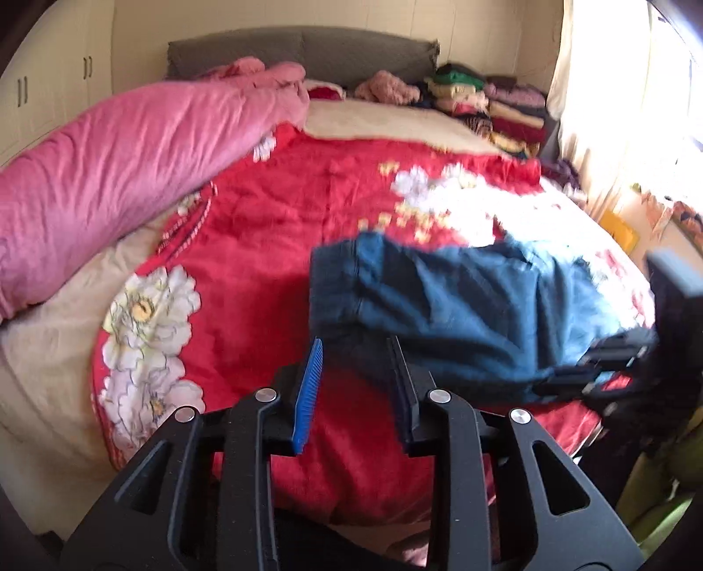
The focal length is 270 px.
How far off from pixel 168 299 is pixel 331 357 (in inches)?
6.47

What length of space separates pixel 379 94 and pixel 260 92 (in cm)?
118.0

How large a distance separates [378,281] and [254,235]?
188 mm

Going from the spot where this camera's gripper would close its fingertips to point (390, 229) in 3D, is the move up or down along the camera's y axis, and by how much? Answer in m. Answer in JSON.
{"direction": "up", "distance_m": 0.099}

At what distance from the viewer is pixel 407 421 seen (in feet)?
0.22

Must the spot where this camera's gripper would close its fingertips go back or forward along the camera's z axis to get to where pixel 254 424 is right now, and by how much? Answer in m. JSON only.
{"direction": "back", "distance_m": 0.067}

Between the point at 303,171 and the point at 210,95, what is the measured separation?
26.6cm

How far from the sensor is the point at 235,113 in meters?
0.44

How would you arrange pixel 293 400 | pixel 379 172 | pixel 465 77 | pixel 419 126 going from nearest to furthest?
pixel 293 400 → pixel 379 172 → pixel 419 126 → pixel 465 77

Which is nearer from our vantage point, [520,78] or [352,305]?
[352,305]

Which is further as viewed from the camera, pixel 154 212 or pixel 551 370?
pixel 154 212

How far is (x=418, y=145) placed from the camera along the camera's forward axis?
595 mm

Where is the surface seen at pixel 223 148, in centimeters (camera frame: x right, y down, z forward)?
(-23.3, -24.2, 41.5)

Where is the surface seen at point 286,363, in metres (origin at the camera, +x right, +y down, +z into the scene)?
(-0.049, 0.062, 0.194)

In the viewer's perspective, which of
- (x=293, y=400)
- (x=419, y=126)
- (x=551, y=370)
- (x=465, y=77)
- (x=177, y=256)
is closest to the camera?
(x=293, y=400)

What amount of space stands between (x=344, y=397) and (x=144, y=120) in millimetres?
434

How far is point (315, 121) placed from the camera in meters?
0.89

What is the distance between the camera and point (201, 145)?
0.36 meters

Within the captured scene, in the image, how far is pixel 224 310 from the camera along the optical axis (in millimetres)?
217

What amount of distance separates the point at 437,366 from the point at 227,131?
0.51 m

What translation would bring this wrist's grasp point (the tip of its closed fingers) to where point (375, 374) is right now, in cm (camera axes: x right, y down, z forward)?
(1.8, 3.1, 5.1)

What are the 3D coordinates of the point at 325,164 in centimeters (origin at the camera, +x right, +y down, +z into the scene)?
(-4.5, -20.7, 45.2)

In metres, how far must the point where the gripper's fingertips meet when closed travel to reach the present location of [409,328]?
0.07

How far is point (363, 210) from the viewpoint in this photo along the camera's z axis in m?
0.36

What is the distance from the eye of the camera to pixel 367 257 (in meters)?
0.21

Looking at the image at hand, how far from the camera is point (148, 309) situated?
198mm

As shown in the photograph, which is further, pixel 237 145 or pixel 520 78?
pixel 520 78
